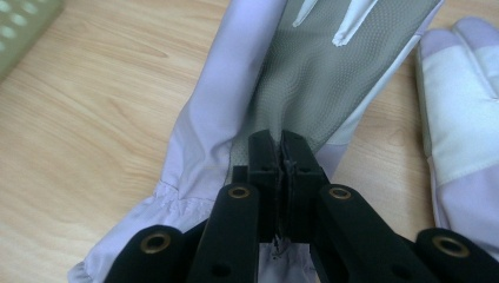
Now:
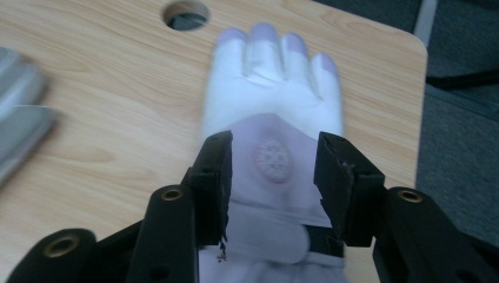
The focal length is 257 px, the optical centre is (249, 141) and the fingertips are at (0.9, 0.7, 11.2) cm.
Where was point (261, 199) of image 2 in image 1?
out of view
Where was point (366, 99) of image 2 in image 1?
out of view
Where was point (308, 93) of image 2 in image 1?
out of view
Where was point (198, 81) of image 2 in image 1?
[393, 96]
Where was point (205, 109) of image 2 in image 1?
[436, 137]
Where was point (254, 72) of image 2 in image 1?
out of view
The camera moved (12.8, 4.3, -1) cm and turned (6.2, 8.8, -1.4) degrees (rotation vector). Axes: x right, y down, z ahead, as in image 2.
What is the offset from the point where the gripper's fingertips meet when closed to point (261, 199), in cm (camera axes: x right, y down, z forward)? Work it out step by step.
Match in image 1: out of view, so can't triangulate
Depth ≈ 15.5 cm
Right of the camera = (x - centre x) * depth / focal length = (261 - 249) * 15.5 / 257 = 0.7 cm
Down from the camera = (y - centre y) * depth / focal length = (199 - 141) * 15.5 / 257 = 3.5 cm
From the fingertips = (right, down, depth) - fingertips = (0.7, 3.5, 15.5) - (0.9, 0.7, 11.2) = (-0.2, 2.8, 4.3) cm
Would closing now pinch that exact spot? no
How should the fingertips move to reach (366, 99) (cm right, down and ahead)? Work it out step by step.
Match in image 1: out of view, so can't triangulate
Depth ≈ 23.7 cm
Right of the camera = (x - centre x) * depth / focal length = (366 - 249) * 23.7 / 257 = 10.8 cm
Down from the camera = (y - centre y) * depth / focal length = (99 - 141) * 23.7 / 257 = -3.9 cm
From the fingertips = (right, down, depth) - fingertips = (10.8, -3.9, 23.7) - (0.9, 0.7, 11.2) = (9.9, -4.6, 12.5) cm
Would closing now pinch that exact spot? no
